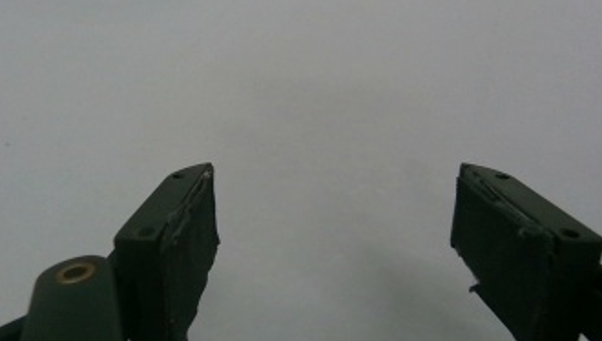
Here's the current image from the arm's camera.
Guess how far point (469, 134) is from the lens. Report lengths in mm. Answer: The depth is 157 millimetres.
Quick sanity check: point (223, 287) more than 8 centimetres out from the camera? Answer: Yes
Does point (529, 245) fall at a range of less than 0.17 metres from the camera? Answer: Yes
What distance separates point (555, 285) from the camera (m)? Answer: Roughly 0.067 metres from the viewpoint.
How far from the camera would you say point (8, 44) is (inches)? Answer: 7.7 inches from the camera.
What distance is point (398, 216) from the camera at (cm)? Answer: Somewhere near 14.0 centimetres.
